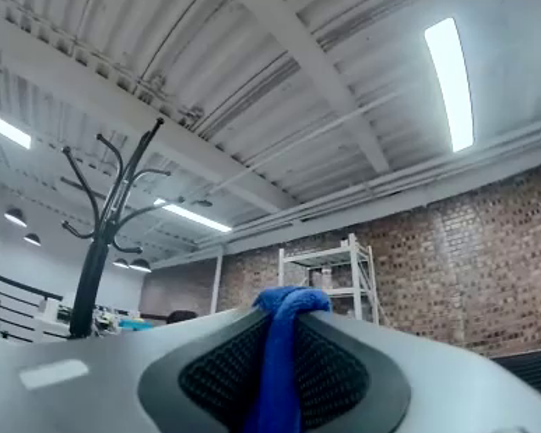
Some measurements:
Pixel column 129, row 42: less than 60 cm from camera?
No.
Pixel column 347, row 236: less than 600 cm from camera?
Yes.
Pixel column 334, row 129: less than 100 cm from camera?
No.
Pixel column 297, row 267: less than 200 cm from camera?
No.
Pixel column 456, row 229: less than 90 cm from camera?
No.
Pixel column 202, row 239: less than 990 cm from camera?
Yes.
